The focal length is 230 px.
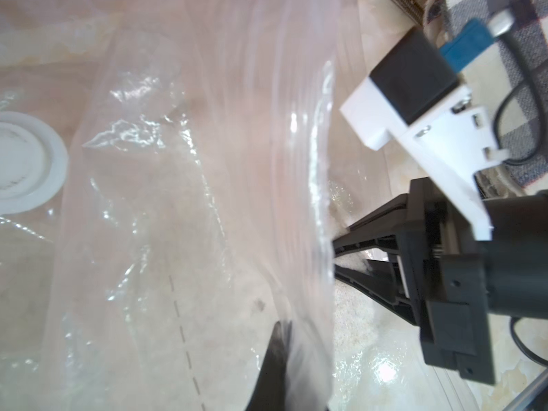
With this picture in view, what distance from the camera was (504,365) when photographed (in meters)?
0.25

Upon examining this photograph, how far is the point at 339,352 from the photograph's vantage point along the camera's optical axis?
0.23m

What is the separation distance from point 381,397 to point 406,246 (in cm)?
19.3

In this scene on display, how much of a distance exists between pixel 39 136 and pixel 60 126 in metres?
0.02

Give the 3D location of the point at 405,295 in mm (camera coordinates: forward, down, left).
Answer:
(138, 52, -82)

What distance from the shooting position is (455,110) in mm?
89

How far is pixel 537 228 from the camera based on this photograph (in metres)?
0.10

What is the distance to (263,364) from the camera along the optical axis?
7.1cm

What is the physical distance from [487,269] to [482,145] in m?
0.05

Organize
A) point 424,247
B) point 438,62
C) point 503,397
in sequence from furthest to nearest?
point 503,397 > point 424,247 > point 438,62

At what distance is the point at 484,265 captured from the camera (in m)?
0.10

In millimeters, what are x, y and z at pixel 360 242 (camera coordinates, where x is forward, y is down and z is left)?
(161, 25, -63)

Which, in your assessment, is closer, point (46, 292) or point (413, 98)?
point (413, 98)

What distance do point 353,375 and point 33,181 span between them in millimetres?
325

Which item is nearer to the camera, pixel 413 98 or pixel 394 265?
pixel 413 98

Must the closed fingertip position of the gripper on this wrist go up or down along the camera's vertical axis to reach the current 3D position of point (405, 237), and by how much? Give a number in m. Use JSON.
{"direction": "up", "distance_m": 0.032}

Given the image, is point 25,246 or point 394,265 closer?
point 394,265

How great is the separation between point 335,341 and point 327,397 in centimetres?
18.1

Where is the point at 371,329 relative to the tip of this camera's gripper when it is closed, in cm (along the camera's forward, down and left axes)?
(13.8, 7.1, -9.5)

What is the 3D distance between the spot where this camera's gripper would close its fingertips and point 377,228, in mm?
86

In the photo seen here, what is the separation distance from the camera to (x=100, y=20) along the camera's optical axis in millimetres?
223

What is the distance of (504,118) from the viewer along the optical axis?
0.20 meters

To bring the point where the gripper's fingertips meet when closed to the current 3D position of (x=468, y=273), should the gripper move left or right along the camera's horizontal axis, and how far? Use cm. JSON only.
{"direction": "right", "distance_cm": 7.9}

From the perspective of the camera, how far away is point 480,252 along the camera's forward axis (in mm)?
100

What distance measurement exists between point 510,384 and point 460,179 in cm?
32.1

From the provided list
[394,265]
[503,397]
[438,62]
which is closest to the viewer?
[438,62]

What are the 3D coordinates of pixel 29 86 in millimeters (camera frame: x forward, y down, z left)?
(208, -95, 207)
